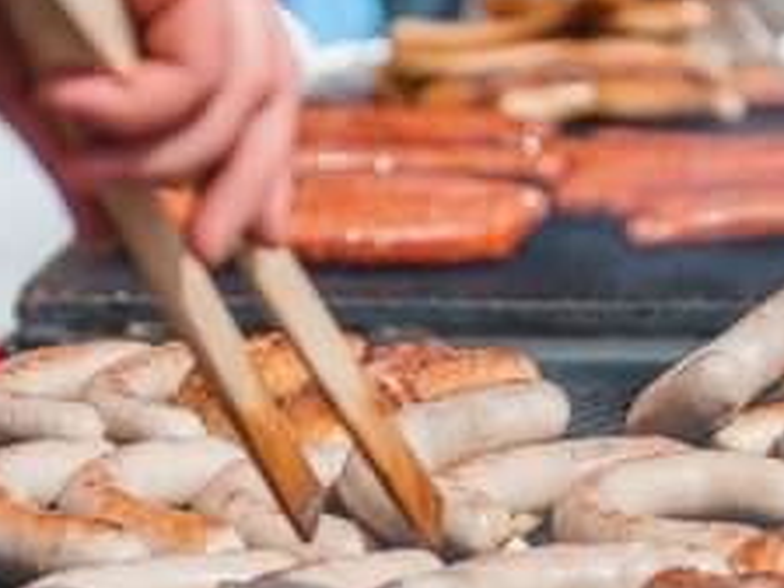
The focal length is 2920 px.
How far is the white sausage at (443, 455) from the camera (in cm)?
260.2
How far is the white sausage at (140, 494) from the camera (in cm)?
248.2
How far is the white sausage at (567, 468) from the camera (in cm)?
253.1
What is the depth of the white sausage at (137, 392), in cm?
274.4
